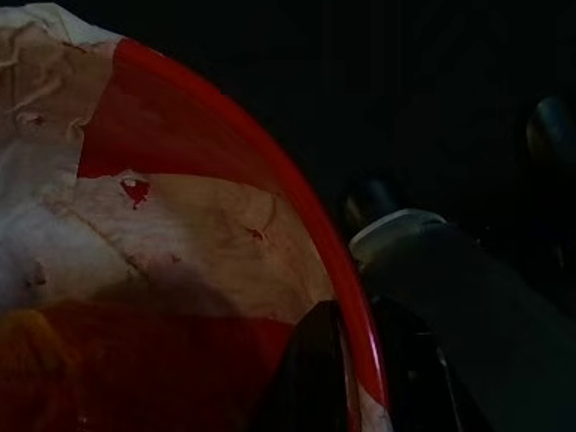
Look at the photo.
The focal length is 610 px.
Operator: I want to know how far pixel 437,134 is from the red-and-white packet seen at 62,354. Answer in cm.
Robot: Approx. 51 cm.
Operator: Any idea how far pixel 506,102 is from pixel 74,311? Answer in cm.
Robot: Approx. 54 cm.
Operator: How far off is the red-and-white packet seen at 62,354 from whoever took this picture? Answer in cm.
Robot: Approx. 15 cm.
Operator: Find the distance between pixel 437,134 and the camera. Answer in cm.
Robot: Approx. 61 cm.
Operator: How much depth separates pixel 84,56 from pixel 74,311? Answer in cm.
Robot: Approx. 7 cm.
